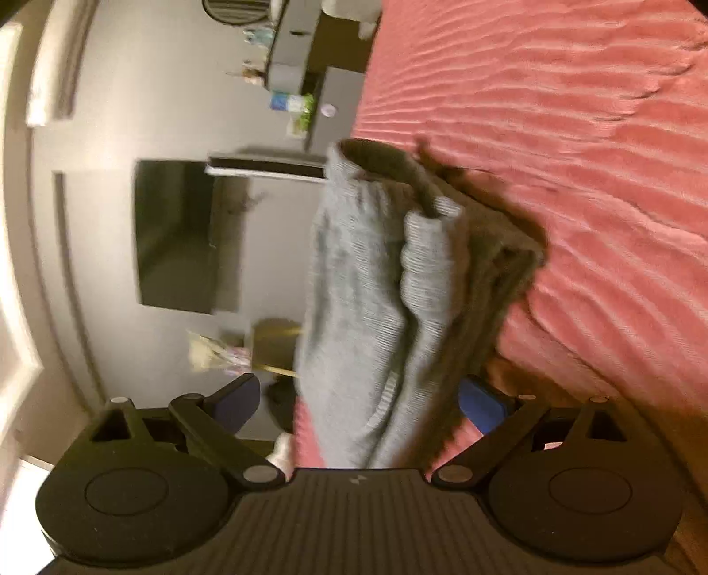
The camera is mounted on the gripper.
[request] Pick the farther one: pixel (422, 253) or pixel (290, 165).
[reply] pixel (290, 165)
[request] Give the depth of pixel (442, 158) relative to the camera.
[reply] ~23.6 cm
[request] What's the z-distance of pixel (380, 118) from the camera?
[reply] ~39.6 cm
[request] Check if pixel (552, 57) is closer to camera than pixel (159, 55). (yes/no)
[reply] yes
